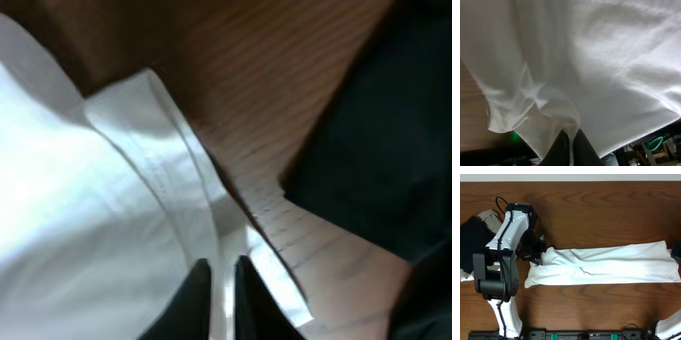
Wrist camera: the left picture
**For the log: distance between pixel (353, 59) and the white T-shirt at pixel (39, 190) in cm?**
14.8 cm

**I want to know how far pixel (355, 280) is from pixel (395, 318). (Unit: cm)**
4.0 cm

**Find the depth of pixel (98, 244). (Unit: cm)**
14.7 cm

**Estimate the real-world distance between pixel (188, 35) and pixel (208, 56). (Unit: cm)**
1.1 cm

**Can you tell how far the white T-shirt at pixel (39, 190) is from the camera in cm?**
13.4 cm

**How far away from the viewer does pixel (353, 59) sit in cm?**
13.0 cm

